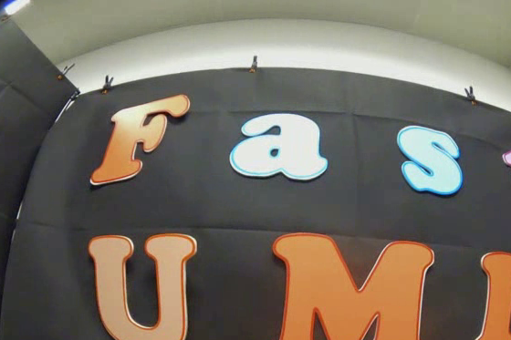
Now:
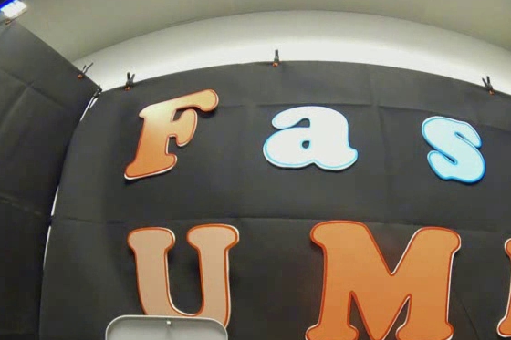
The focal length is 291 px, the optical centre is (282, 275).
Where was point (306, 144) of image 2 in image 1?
[274, 152]
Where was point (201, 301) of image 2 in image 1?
[157, 314]
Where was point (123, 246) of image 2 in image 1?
[84, 254]
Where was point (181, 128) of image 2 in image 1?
[149, 134]
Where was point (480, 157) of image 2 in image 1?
[458, 168]
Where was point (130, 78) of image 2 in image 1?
[108, 82]
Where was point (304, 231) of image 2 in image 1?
[266, 244]
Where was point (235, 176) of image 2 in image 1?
[200, 184]
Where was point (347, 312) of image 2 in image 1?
[310, 329]
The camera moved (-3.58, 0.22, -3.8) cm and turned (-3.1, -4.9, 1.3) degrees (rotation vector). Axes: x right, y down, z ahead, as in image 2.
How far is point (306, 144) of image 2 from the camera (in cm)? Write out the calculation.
In image 1: (274, 152)
Lens distortion: too large to triangulate
Estimated depth ≈ 75.0 cm
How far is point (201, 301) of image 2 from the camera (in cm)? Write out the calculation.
In image 1: (157, 314)
Lens distortion: too large to triangulate
Estimated depth ≈ 73.7 cm
